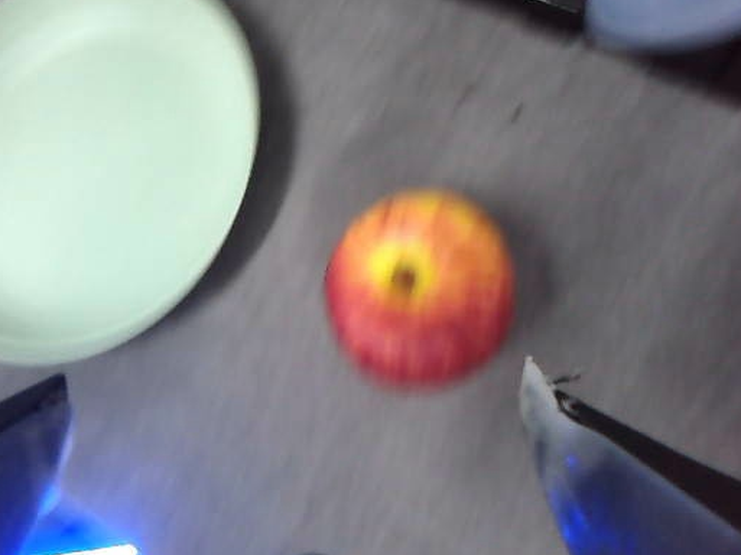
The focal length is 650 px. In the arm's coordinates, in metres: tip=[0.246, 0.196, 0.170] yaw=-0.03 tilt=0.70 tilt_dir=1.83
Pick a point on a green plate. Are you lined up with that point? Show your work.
Green plate: pixel (71, 172)
Where the gripper would land, going straight down: (383, 431)
Offset right in the image ~ -0.161 m
Offset up in the image ~ 0.133 m
Image right, in the arm's axes = (cos(yaw), sin(yaw)) = (cos(-0.03), sin(-0.03)) = (1.000, -0.030)
Image up, in the arm's axes = (-sin(yaw), cos(yaw)) = (0.030, 1.000)
Move = offset right * image right + offset up * image up = -0.161 * (1.000, -0.030) + 0.133 * (0.030, 1.000) = (-0.157, 0.138) m
Goal = tip + move = (0.246, 0.196) + (-0.157, 0.138) = (0.089, 0.334) m
Length of the move = sqrt((-0.157)**2 + 0.138**2) = 0.209 m
Lined up (within 0.02 m)? 0.209 >= 0.02, so no
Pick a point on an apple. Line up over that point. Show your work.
Apple: pixel (418, 284)
Where the gripper would land, going straight down: (383, 431)
Offset right in the image ~ 0.021 m
Offset up in the image ~ 0.048 m
Image right, in the arm's axes = (cos(yaw), sin(yaw)) = (cos(-0.03), sin(-0.03)) = (1.000, -0.030)
Image up, in the arm's axes = (-sin(yaw), cos(yaw)) = (0.030, 1.000)
Move = offset right * image right + offset up * image up = 0.021 * (1.000, -0.030) + 0.048 * (0.030, 1.000) = (0.022, 0.047) m
Goal = tip + move = (0.246, 0.196) + (0.022, 0.047) = (0.268, 0.243) m
Length of the move = sqrt(0.022**2 + 0.047**2) = 0.052 m
Lined up to begin with (within 0.02 m)? 0.052 >= 0.02, so no
